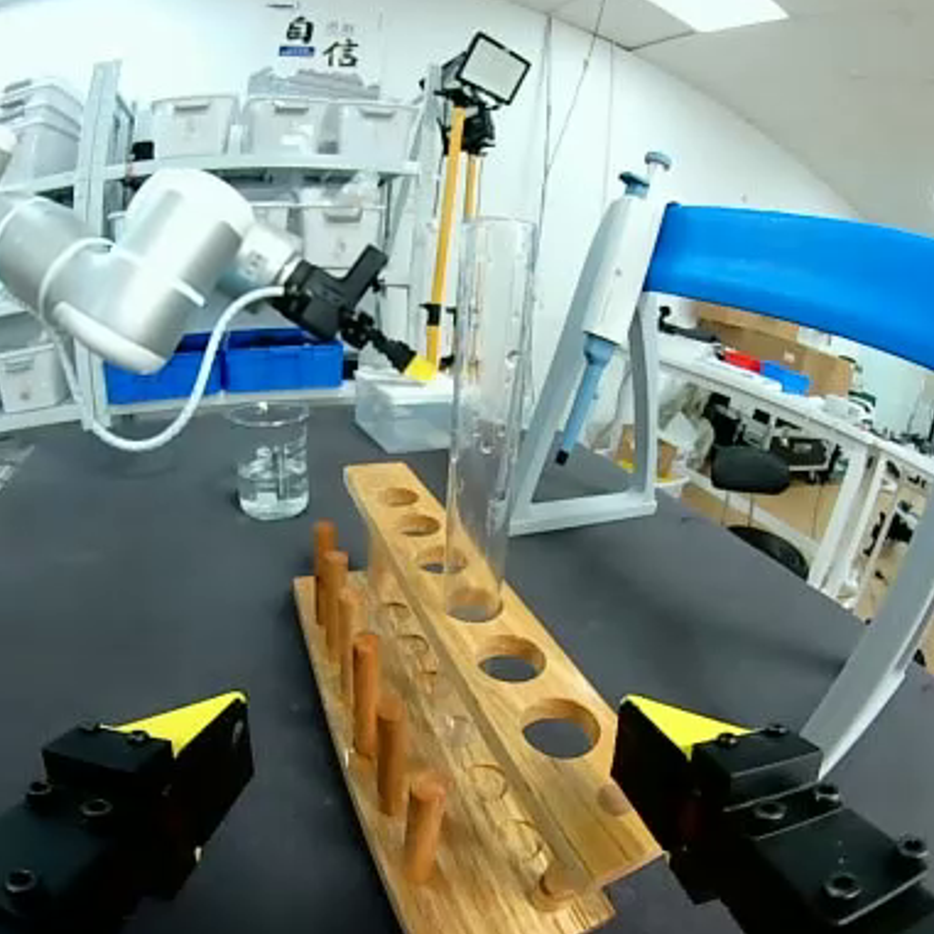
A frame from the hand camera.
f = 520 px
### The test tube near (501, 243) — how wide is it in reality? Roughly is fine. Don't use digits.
two centimetres

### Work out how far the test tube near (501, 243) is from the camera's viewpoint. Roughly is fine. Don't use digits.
twelve centimetres

